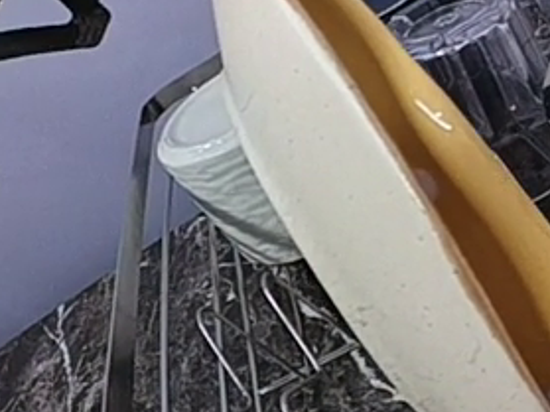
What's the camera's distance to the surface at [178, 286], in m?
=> approximately 0.468 m
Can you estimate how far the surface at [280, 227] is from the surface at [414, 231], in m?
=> approximately 0.242 m
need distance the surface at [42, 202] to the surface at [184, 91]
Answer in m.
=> approximately 0.205 m
